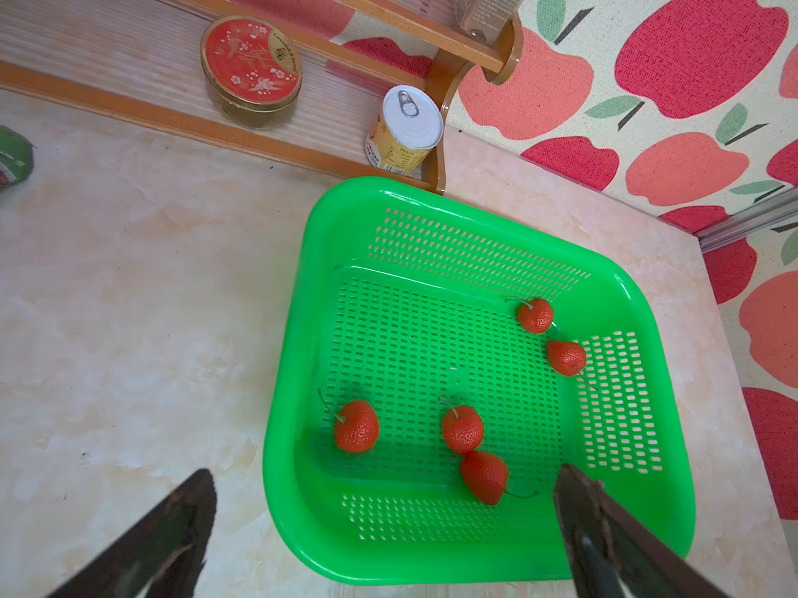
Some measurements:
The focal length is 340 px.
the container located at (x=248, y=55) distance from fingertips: 39.5 cm
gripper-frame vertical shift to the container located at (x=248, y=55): 13.8 cm up
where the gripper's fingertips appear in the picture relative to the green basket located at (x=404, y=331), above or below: below
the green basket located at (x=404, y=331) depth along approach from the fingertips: 23.4 cm
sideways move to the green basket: 2.4 cm right
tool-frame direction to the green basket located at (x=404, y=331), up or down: down
